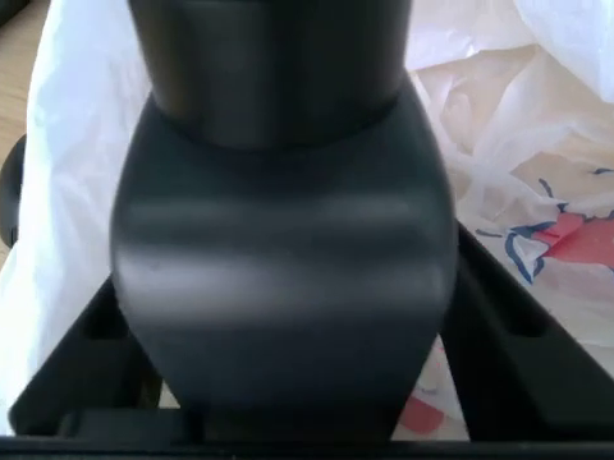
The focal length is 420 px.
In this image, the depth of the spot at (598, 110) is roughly 177 mm.
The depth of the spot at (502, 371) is 76 mm.
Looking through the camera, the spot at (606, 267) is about 165 mm away.
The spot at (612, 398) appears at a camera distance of 69 mm.
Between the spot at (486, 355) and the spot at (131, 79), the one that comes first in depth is the spot at (486, 355).
